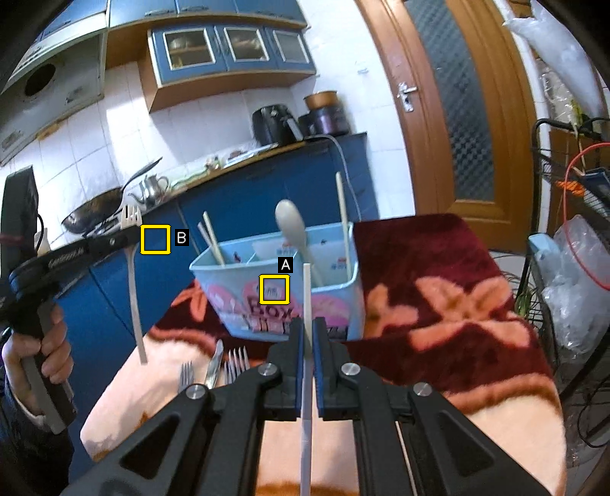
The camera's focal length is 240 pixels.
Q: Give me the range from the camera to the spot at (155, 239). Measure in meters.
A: 0.658
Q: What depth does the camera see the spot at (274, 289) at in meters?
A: 0.225
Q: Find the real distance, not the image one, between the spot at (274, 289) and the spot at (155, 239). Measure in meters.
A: 0.646
